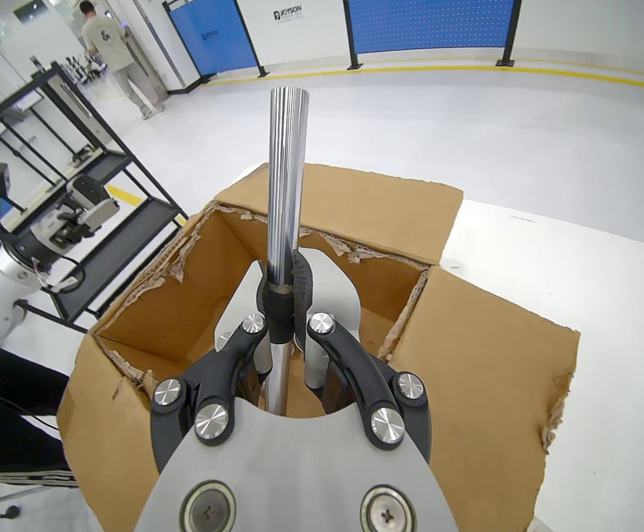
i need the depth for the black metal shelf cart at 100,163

42.2 inches

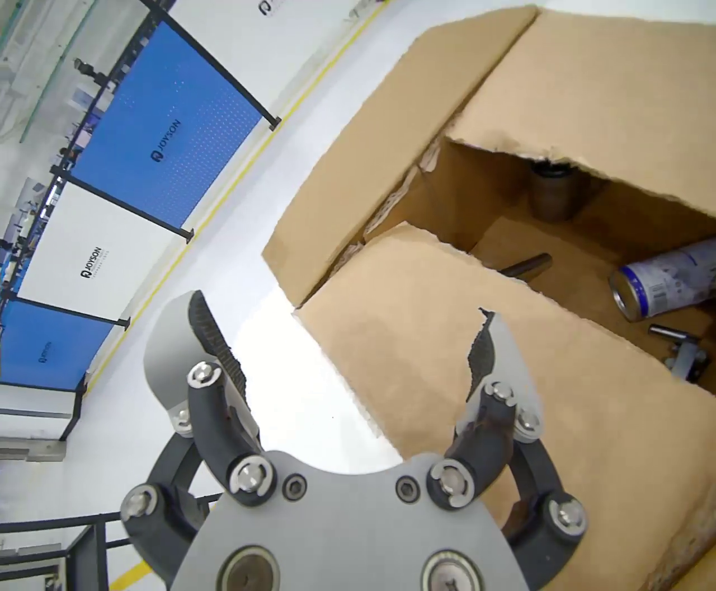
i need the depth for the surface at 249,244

79.1 inches

